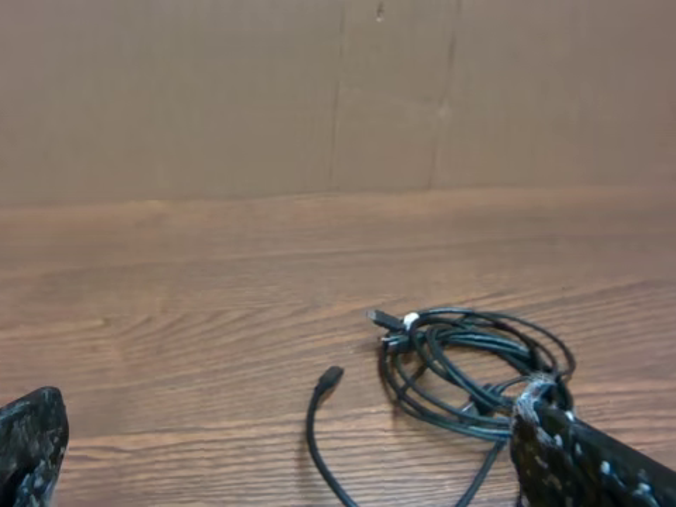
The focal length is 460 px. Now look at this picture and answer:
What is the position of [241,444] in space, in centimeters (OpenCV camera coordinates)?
(-6.0, 11.8, 27.8)

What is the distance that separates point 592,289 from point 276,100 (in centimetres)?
40.6

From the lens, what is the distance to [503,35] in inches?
23.57

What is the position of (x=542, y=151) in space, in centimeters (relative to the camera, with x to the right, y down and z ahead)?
(29.7, -14.9, 69.5)

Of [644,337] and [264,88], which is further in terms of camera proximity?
[264,88]

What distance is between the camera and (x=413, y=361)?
356 millimetres

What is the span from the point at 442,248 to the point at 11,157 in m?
0.522

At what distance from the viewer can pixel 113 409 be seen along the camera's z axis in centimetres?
29.2

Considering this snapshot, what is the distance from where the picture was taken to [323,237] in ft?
1.710

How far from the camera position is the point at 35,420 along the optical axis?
79 mm

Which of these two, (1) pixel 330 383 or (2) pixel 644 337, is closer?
(1) pixel 330 383

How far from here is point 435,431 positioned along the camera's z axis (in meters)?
0.301

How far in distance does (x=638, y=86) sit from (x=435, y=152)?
30.2 centimetres

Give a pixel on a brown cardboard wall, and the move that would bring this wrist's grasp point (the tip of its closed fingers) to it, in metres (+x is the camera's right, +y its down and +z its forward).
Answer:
(265, 97), offset (-0.081, -0.227, 0.467)

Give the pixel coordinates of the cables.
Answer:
(462,369)

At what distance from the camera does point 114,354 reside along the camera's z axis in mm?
336

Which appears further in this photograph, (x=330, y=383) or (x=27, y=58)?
(x=27, y=58)

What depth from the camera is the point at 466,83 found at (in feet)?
2.025

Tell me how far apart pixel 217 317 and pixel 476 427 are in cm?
21.6
